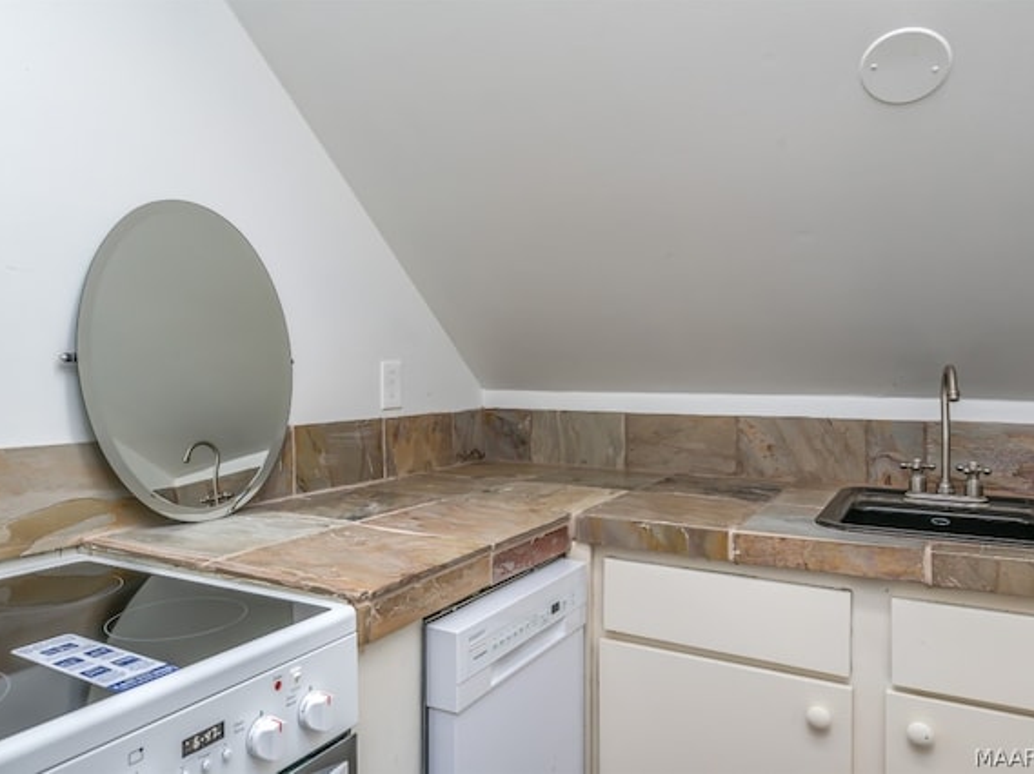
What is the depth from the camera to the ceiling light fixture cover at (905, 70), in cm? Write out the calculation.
Opposite edges: (859, 64), (952, 64)
Real size across the line of sight ≈ 14.6 cm
Apparent size = 952 - 859 = 93 px
Focal length ≈ 750 px
Distance from the camera = focal length × real size / apparent size = 750 × 14.6 / 93 = 117.7 cm
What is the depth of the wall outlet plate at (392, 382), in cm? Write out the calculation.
Opposite edges: (390, 359), (390, 410)
Real size across the line of sight ≈ 12.9 cm
Apparent size = 410 - 359 = 51 px
Distance from the camera = focal length × real size / apparent size = 750 × 12.9 / 51 = 189.7 cm
